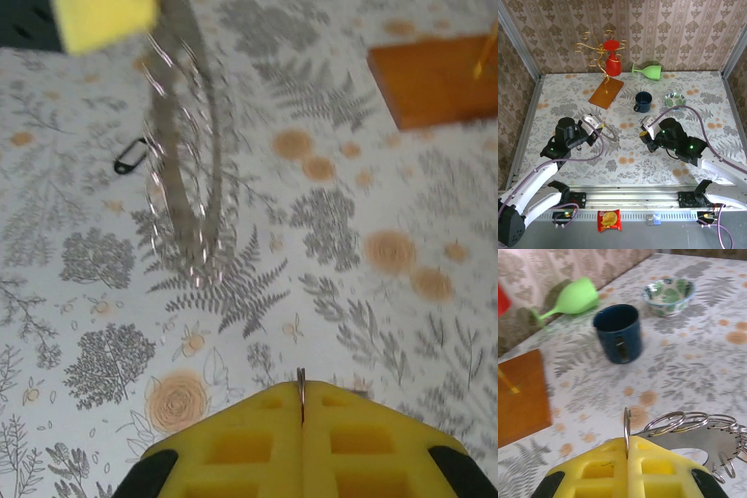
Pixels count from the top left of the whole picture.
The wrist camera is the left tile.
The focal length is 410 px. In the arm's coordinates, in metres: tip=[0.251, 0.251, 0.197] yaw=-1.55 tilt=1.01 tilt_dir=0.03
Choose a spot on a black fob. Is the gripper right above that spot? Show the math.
Black fob: at (133, 156)
Where the gripper would land: (304, 470)
Offset right in the picture ~ -0.159 m
Offset up in the picture ~ 0.268 m
Picture right, in the arm's axes = (cos(yaw), sin(yaw)) = (cos(-1.55), sin(-1.55)) = (0.021, -1.000)
Picture up, in the arm's axes = (-sin(yaw), cos(yaw)) = (1.000, 0.021)
Move = offset right * picture right + offset up * picture up = -0.159 * (0.021, -1.000) + 0.268 * (1.000, 0.021) = (0.265, 0.165) m
Goal = tip + move = (0.251, 0.251) + (0.265, 0.165) = (0.516, 0.416) m
Distance to move = sqrt(0.265**2 + 0.165**2) = 0.312 m
Lined up (within 0.02 m)? 0.312 >= 0.02, so no
